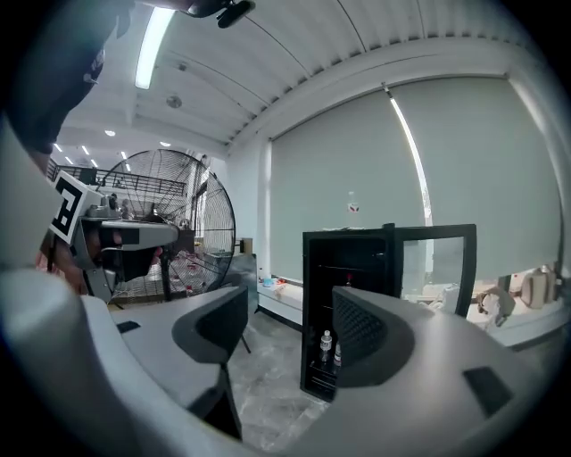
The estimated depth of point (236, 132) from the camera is 2.05 meters.
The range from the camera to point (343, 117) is 1.12 meters.
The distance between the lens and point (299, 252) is 1.46 meters.
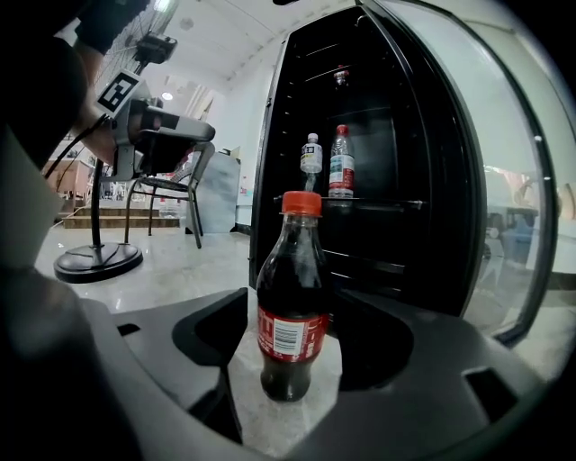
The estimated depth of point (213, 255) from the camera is 0.62 meters.
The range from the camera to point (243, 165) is 1.34 meters.
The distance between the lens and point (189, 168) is 0.90 meters.
